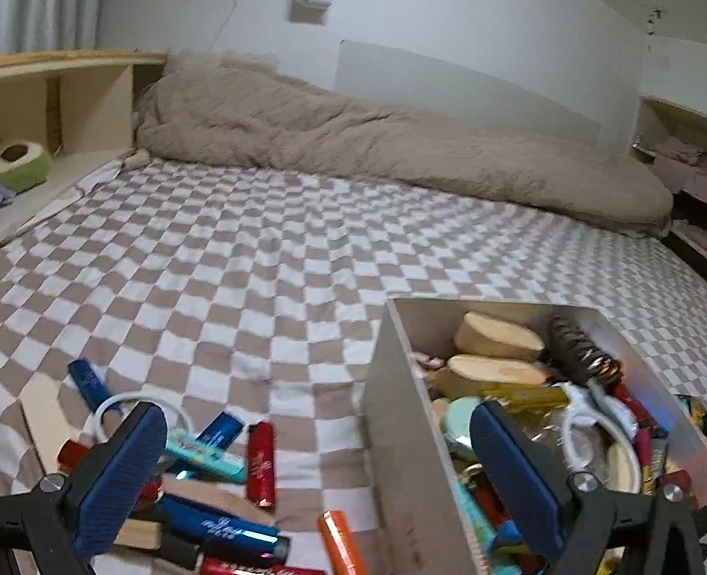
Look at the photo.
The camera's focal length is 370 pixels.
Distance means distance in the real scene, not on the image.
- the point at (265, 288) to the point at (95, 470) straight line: 409 mm
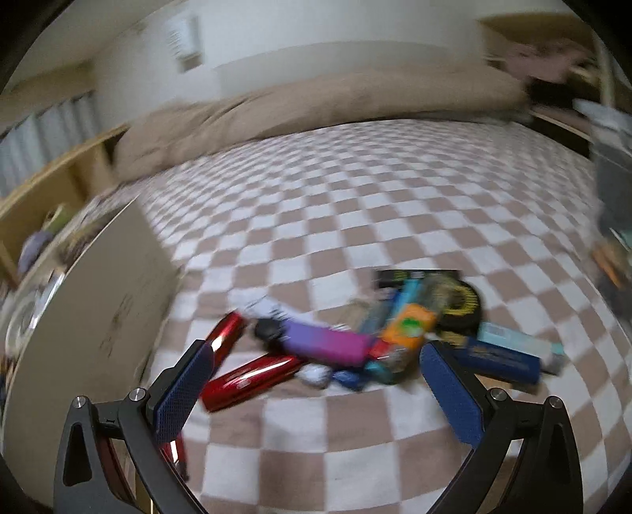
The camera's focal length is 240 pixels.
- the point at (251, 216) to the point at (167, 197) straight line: 373 mm
